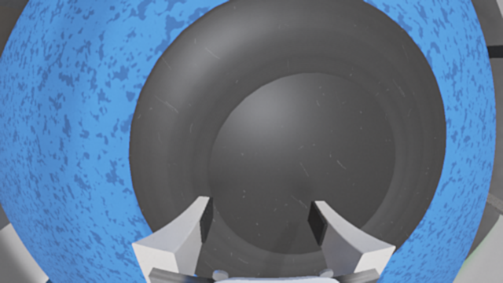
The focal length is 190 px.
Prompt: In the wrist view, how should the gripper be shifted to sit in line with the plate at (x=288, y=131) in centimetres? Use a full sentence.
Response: Aiming the tool tip at the plate at (x=288, y=131) without moving forward requires 1.6 centimetres right and 4.9 centimetres up.

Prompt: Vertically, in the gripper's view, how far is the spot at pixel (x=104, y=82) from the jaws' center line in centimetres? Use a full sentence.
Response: In the tool frame, the up-or-down offset from the tool line to the spot at pixel (x=104, y=82) is 8.9 centimetres up.

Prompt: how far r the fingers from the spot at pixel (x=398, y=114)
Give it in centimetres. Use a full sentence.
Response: The spot at pixel (x=398, y=114) is located 12.1 centimetres from the end effector's fingertips.

